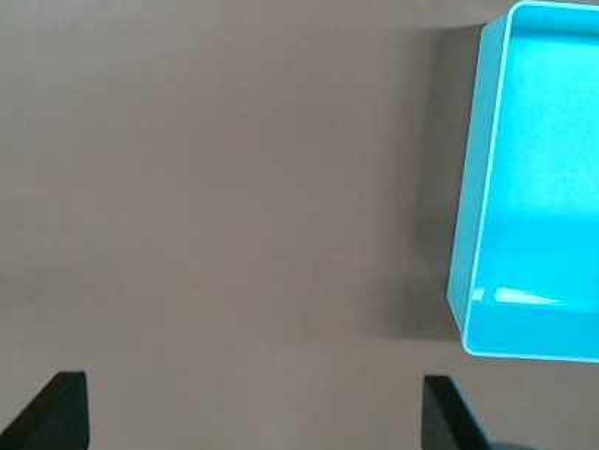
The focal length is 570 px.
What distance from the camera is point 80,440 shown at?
0.496 ft

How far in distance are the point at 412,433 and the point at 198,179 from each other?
0.383 m

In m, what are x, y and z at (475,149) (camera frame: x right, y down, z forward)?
(0.170, -0.073, 0.545)

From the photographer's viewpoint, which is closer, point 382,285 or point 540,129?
point 540,129

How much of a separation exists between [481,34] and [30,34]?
0.456 meters

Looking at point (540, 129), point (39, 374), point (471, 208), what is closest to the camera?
point (471, 208)

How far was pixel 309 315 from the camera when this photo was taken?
2.113ft

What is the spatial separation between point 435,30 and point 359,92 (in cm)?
9.8

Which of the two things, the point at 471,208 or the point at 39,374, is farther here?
the point at 39,374

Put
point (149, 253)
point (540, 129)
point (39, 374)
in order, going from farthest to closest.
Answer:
point (39, 374) → point (149, 253) → point (540, 129)

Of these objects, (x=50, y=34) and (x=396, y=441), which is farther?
(x=396, y=441)

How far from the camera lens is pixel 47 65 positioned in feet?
1.878

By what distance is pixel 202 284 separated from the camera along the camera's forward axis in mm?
635

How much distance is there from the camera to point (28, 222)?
2.025ft

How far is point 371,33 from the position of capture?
22.11 inches

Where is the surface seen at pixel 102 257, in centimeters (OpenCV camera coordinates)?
(-21.5, 3.5, 62.7)

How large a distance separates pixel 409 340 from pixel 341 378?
0.089 m

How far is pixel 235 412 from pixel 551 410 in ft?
1.196

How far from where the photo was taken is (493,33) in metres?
0.504

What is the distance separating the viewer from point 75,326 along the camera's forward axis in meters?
0.650

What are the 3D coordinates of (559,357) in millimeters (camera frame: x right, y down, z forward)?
(245, 124, 547)

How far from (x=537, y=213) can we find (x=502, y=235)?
4.4 cm

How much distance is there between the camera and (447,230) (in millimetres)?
617
